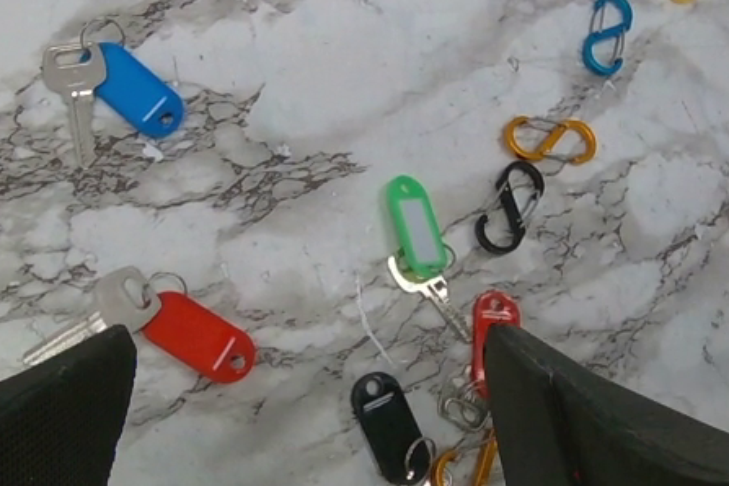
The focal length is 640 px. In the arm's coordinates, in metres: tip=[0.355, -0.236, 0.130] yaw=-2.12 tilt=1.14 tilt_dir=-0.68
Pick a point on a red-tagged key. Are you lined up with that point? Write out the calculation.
Red-tagged key: pixel (188, 331)
Spot straight below the gripper: (245, 371)
Offset right in the picture ≈ -0.022 m
Offset up in the picture ≈ 0.016 m
Picture right, in the arm's axes = (cos(yaw), sin(yaw)) = (cos(-2.12), sin(-2.12)) = (-0.522, -0.853)
Picture up, in the arm's axes = (-sin(yaw), cos(yaw)) = (0.853, -0.522)
Move = offset right · picture right + offset up · picture up = -0.022 · (-0.522, -0.853) + 0.016 · (0.853, -0.522) = (0.025, 0.010) m
Goal = tip + move = (0.355, -0.236) + (0.025, 0.010) = (0.380, -0.226) m
Distance to move = √(0.025² + 0.010²) = 0.027 m
Lined up (within 0.02 m)? 0.027 ≥ 0.02, so no
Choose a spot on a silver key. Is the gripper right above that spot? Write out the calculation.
Silver key: pixel (75, 79)
Spot straight below the gripper: (245, 371)
Offset right in the picture ≈ -0.072 m
Offset up in the picture ≈ 0.116 m
Picture right, in the arm's axes = (cos(yaw), sin(yaw)) = (cos(-2.12), sin(-2.12)) = (-0.522, -0.853)
Picture up, in the arm's axes = (-sin(yaw), cos(yaw)) = (0.853, -0.522)
Move = offset right · picture right + offset up · picture up = -0.072 · (-0.522, -0.853) + 0.116 · (0.853, -0.522) = (0.137, 0.001) m
Goal = tip + move = (0.355, -0.236) + (0.137, 0.001) = (0.492, -0.235) m
Distance to move = √(0.137² + 0.001²) = 0.137 m
Lined up (within 0.02 m)? 0.137 ≥ 0.02, so no
